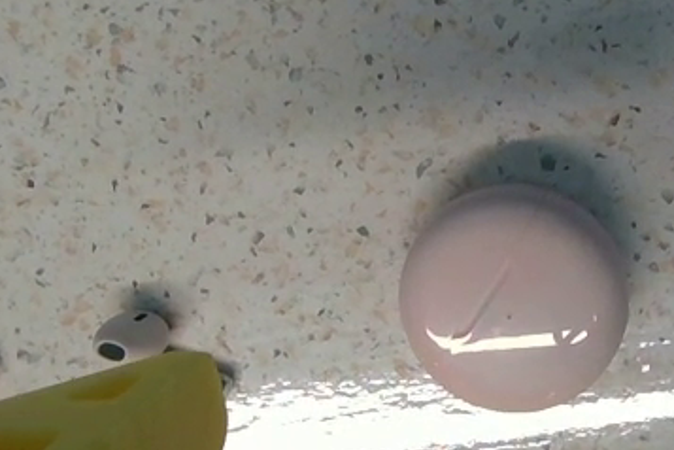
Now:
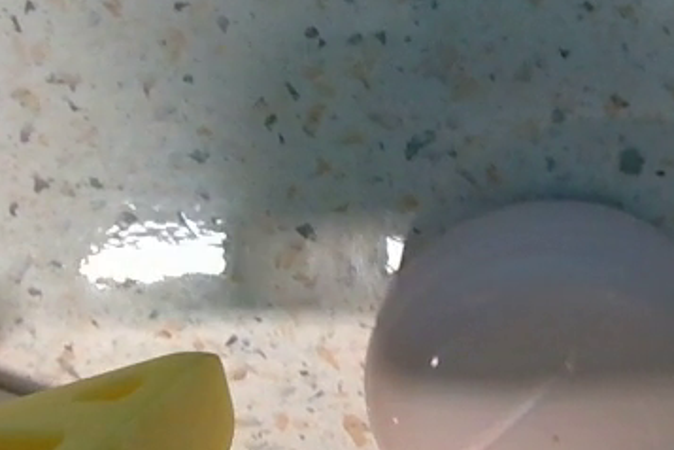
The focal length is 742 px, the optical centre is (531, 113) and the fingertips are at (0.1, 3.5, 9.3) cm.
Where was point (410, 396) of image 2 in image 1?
[423, 284]
